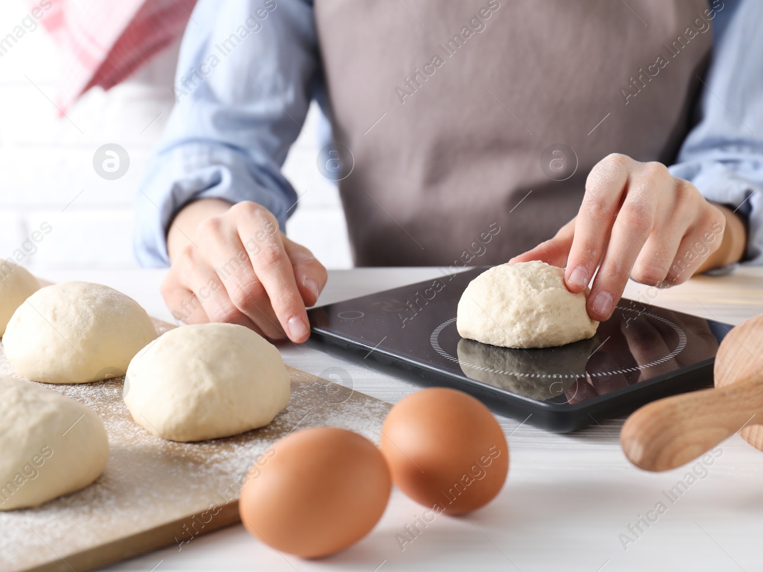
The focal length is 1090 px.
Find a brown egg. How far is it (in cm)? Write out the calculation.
Position in the image: (316, 491)
Edges: (242, 520), (387, 465)
Size in pixels = sqrt((387 - 242)^2 + (520 - 465)^2) = 155 px
Real size ≈ 5.6 cm
Depth = focal length * real size / size in pixels = 1090 * 5.6 / 155 = 39.4 cm
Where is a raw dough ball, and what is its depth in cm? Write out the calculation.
Position in the image: (207, 382)
Edges: (124, 391), (287, 373)
Size in pixels = sqrt((287 - 124)^2 + (391 - 373)^2) = 164 px
Real size ≈ 7.4 cm
Depth = focal length * real size / size in pixels = 1090 * 7.4 / 164 = 49.2 cm
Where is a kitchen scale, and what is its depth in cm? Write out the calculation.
Position in the image: (526, 375)
Edges: (311, 328), (712, 375)
Size in pixels = sqrt((712 - 311)^2 + (375 - 328)^2) = 404 px
Real size ≈ 20.0 cm
Depth = focal length * real size / size in pixels = 1090 * 20.0 / 404 = 54.0 cm
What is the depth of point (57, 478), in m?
0.42
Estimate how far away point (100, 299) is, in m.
0.57
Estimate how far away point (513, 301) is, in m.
0.56
